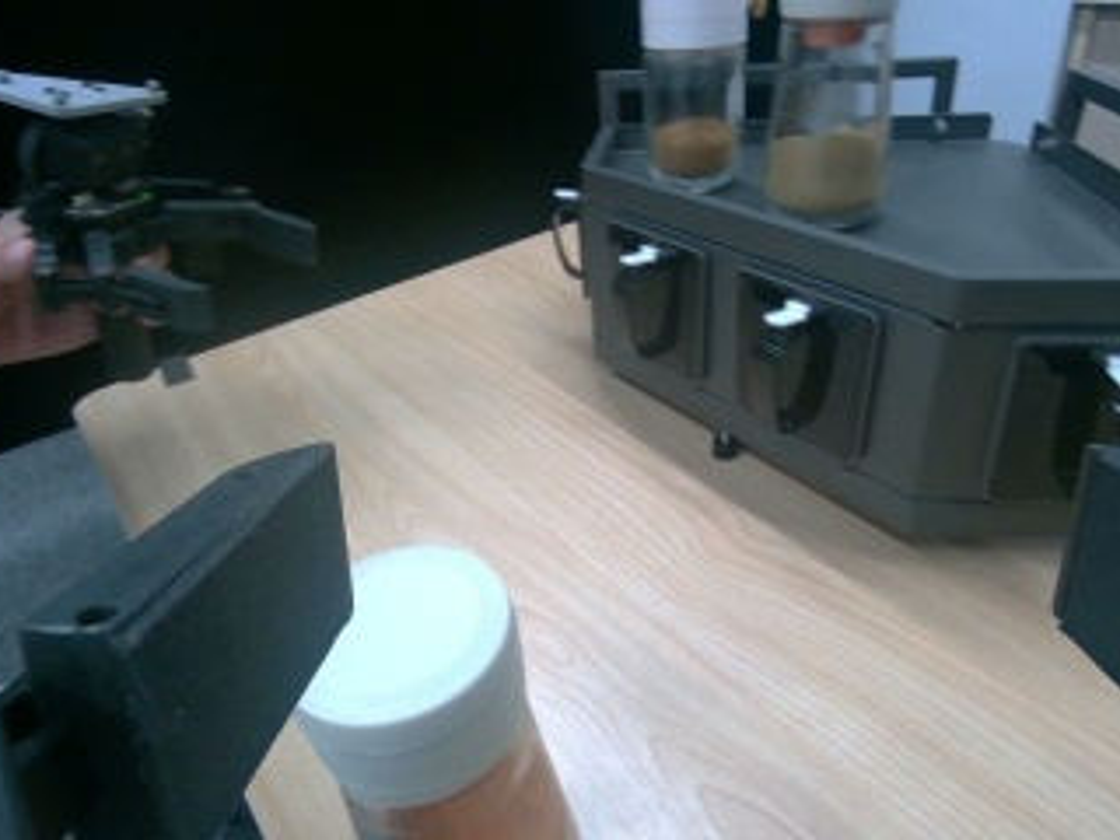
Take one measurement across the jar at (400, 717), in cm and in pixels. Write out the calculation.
Real size ≈ 5.0 cm
Edge pixels: (314, 743), (523, 682)
Size in the image = √((523 − 314)² + (743 − 682)²) = 218 px
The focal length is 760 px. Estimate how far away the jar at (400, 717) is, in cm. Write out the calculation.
Distance = focal length × real size / size in the image = 760 × 5.0 / 218 = 17.4 cm
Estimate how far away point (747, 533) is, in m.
0.417
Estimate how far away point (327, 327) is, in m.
0.675
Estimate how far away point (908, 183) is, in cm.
48.1
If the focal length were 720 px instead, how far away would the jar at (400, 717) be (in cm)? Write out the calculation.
Distance = focal length × real size / size in the image = 720 × 5.0 / 218 = 16.5 cm
